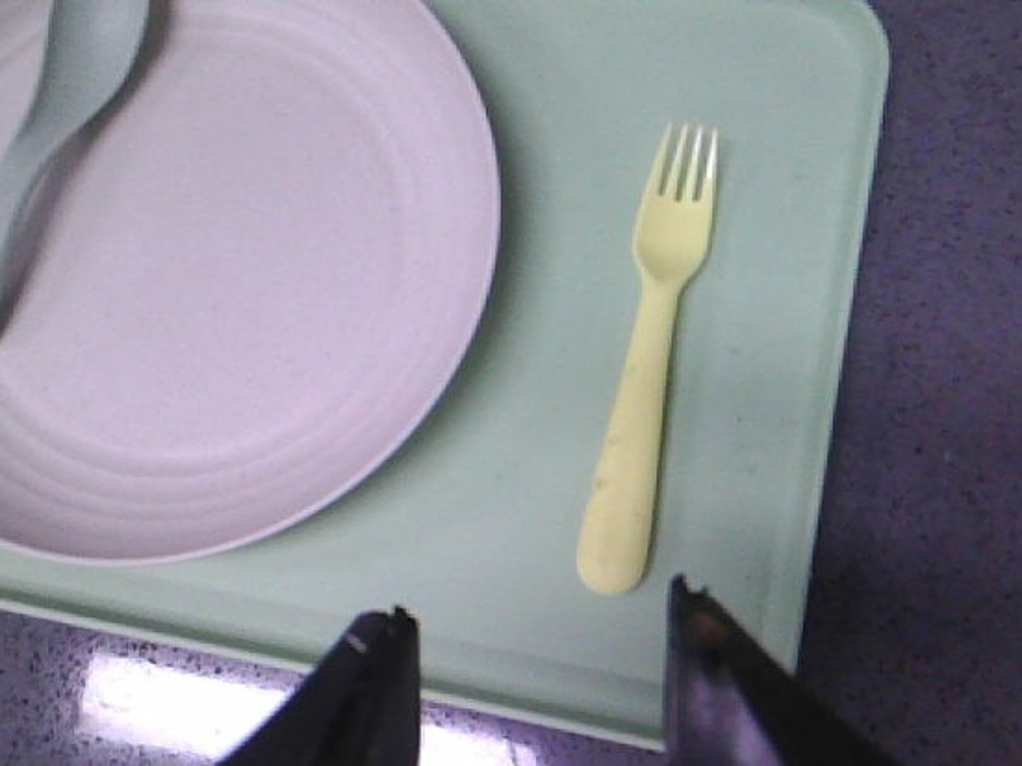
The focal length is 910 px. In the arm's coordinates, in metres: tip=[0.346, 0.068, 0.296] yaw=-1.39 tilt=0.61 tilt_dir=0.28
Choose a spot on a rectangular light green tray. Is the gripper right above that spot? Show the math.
Rectangular light green tray: pixel (459, 533)
Spot straight below the gripper: (582, 661)
Gap right in the picture ≈ -0.039 m
Gap up in the picture ≈ 0.042 m
Picture right, in the arm's axes = (cos(yaw), sin(yaw)) = (cos(-1.39), sin(-1.39)) = (0.180, -0.984)
Picture up, in the arm's axes = (-sin(yaw), cos(yaw)) = (0.984, 0.180)
Move = gap right × picture right + gap up × picture up = -0.039 × (0.180, -0.984) + 0.042 × (0.984, 0.180) = (0.034, 0.046) m
Goal = tip + move = (0.346, 0.068) + (0.034, 0.046) = (0.380, 0.114) m
Length of the move = √(0.034² + 0.046²) = 0.057 m
Lined up (within 0.02 m)? 0.057 ≥ 0.02, so no
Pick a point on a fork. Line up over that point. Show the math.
Fork: pixel (672, 227)
Spot straight below the gripper: (582, 661)
Gap right in the picture ≈ 0.035 m
Gap up in the picture ≈ 0.144 m
Picture right, in the arm's axes = (cos(yaw), sin(yaw)) = (cos(-1.39), sin(-1.39)) = (0.180, -0.984)
Picture up, in the arm's axes = (-sin(yaw), cos(yaw)) = (0.984, 0.180)
Move = gap right × picture right + gap up × picture up = 0.035 × (0.180, -0.984) + 0.144 × (0.984, 0.180) = (0.148, -0.009) m
Goal = tip + move = (0.346, 0.068) + (0.148, -0.009) = (0.494, 0.059) m
Length of the move = √(0.148² + (-0.009)²) = 0.148 m
Already lined up (within 0.02 m)? 0.148 ≥ 0.02, so no
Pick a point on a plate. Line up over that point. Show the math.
Plate: pixel (260, 264)
Spot straight below the gripper: (582, 661)
Gap right in the picture ≈ -0.107 m
Gap up in the picture ≈ 0.137 m
Picture right, in the arm's axes = (cos(yaw), sin(yaw)) = (cos(-1.39), sin(-1.39)) = (0.180, -0.984)
Picture up, in the arm's axes = (-sin(yaw), cos(yaw)) = (0.984, 0.180)
Move = gap right × picture right + gap up × picture up = -0.107 × (0.180, -0.984) + 0.137 × (0.984, 0.180) = (0.116, 0.130) m
Goal = tip + move = (0.346, 0.068) + (0.116, 0.130) = (0.462, 0.198) m
Length of the move = √(0.116² + 0.130²) = 0.174 m
Already lined up (within 0.02 m)? 0.174 ≥ 0.02, so no
